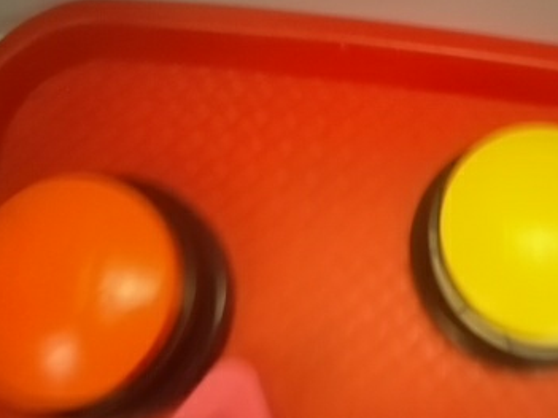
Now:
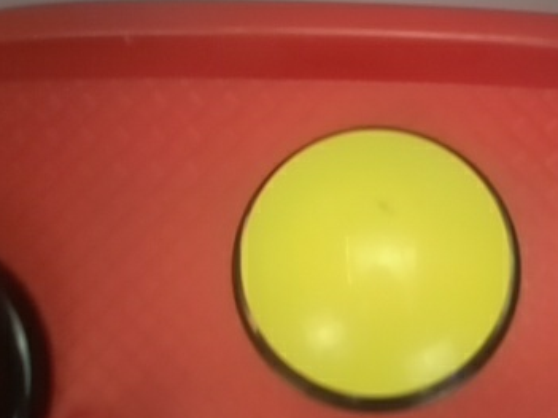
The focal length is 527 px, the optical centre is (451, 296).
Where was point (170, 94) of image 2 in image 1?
[364, 96]
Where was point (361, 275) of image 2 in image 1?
[546, 234]
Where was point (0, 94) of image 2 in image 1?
[215, 77]
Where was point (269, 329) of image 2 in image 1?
[465, 272]
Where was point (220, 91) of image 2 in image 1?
[405, 98]
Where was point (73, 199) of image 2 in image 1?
[273, 170]
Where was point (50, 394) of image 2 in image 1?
[228, 333]
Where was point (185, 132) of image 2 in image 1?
[374, 127]
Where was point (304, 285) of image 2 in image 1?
[498, 238]
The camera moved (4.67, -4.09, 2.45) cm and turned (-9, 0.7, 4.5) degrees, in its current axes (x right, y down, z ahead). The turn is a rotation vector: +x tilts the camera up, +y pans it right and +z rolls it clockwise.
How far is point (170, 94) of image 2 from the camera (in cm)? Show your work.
Same point in image 1: (364, 96)
Lens distortion: too large to triangulate
Depth ~ 16.3 cm
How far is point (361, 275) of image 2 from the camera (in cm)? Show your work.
Same point in image 1: (546, 234)
Lens distortion: small
Corrected for the turn = (546, 234) rotated by (9, -0.7, -4.5) degrees = (534, 141)
Shift in x = 534 - 361 = 173 px
Pixels from centre = 534 - 451 = 83 px
Depth = (focal length * move right - pixels from centre * move ahead) / shift = (527 * 4.67 - 83 * 2.45) / 173 = (2461.09 - 203.35) / 173 = 2257.74 / 173 = 13.1 cm
